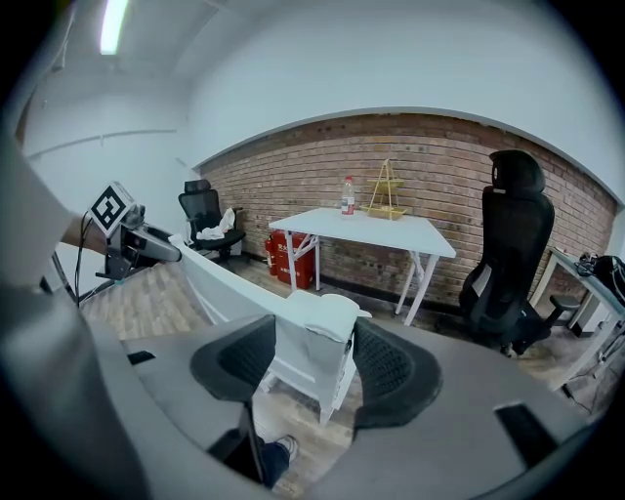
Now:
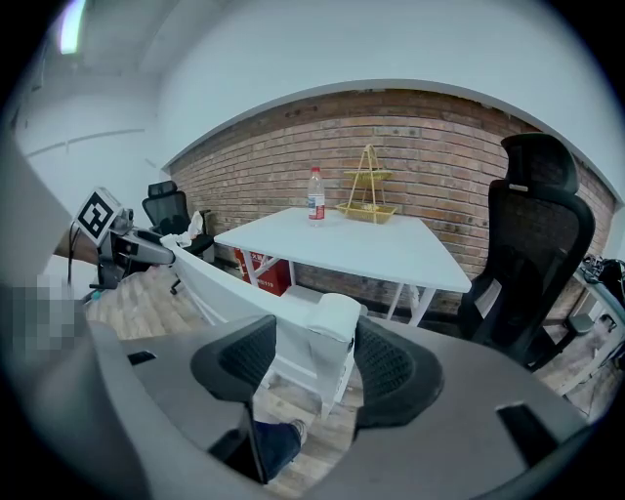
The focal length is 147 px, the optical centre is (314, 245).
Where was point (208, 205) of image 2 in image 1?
[240, 203]
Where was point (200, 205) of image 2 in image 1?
[231, 203]
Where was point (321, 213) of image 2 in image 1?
[351, 210]
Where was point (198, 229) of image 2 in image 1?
[230, 225]
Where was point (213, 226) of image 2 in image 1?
[243, 222]
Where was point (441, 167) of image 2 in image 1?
[444, 177]
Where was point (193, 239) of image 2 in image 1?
[225, 233]
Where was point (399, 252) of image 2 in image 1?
[408, 235]
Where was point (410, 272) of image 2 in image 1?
[414, 244]
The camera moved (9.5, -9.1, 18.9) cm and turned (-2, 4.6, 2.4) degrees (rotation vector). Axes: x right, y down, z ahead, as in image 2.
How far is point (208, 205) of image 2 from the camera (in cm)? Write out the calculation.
Same point in image 1: (240, 203)
Lens distortion: too large to triangulate
Depth by eye ≈ 142.0 cm
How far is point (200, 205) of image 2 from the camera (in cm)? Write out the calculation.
Same point in image 1: (231, 203)
Lens distortion: too large to triangulate
Depth by eye ≈ 149.1 cm
